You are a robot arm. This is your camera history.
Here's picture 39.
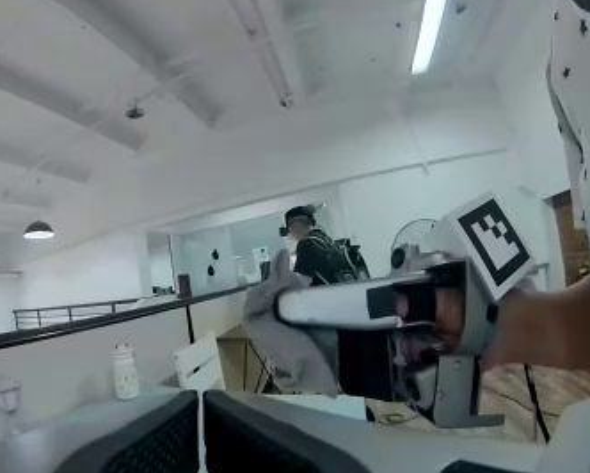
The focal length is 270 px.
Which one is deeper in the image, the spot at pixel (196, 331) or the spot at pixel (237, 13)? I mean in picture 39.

Probably the spot at pixel (237, 13).

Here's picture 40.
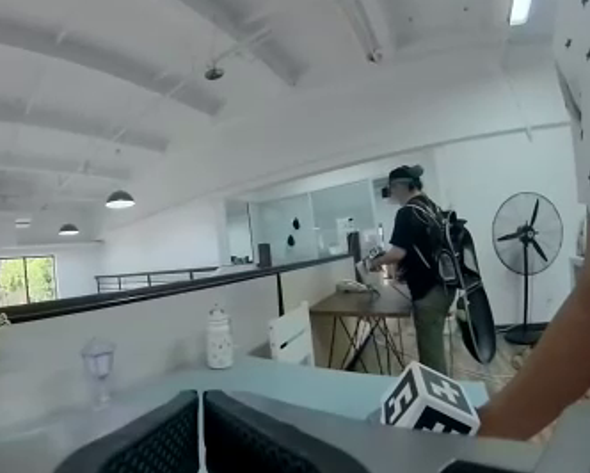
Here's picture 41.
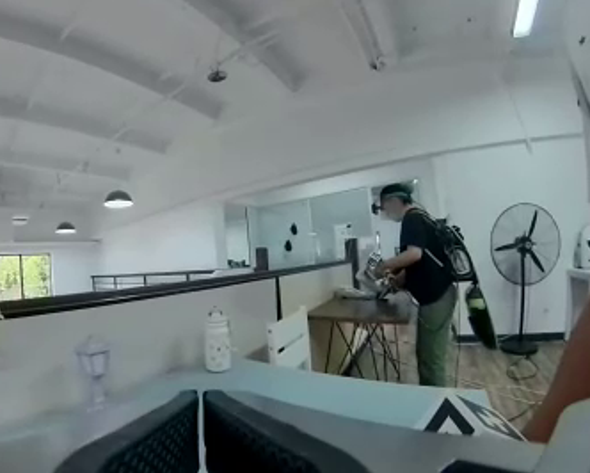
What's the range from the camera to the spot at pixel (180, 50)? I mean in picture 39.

Somewhere near 248 cm.

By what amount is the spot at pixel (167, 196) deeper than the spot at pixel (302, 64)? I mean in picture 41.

The gap is 145 cm.

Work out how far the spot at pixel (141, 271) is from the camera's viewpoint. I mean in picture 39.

The spot at pixel (141, 271) sits about 411 cm away.

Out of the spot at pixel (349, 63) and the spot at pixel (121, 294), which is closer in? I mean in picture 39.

I'd say the spot at pixel (349, 63).

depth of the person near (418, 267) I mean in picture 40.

169 cm, roughly.

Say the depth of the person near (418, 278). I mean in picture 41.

Around 165 cm.

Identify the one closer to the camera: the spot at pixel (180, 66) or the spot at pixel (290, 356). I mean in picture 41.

The spot at pixel (290, 356) is closer.

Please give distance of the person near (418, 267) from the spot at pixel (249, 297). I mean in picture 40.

roughly 109 cm

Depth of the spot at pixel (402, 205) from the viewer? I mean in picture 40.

180 cm or so.

